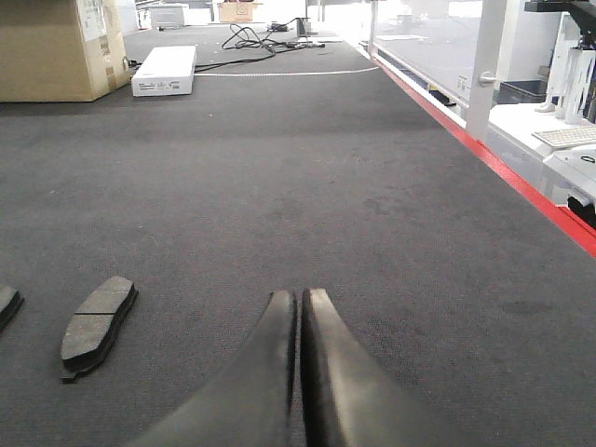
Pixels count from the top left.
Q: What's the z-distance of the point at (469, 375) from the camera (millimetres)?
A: 336 millimetres.
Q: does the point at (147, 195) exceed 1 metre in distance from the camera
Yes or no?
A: No.
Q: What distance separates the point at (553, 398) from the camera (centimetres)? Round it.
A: 32 centimetres.
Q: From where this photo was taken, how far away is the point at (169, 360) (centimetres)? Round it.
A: 35 centimetres.
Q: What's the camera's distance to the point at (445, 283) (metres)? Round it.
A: 0.43 metres.
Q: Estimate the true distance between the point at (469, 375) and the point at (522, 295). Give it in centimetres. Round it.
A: 12 centimetres.
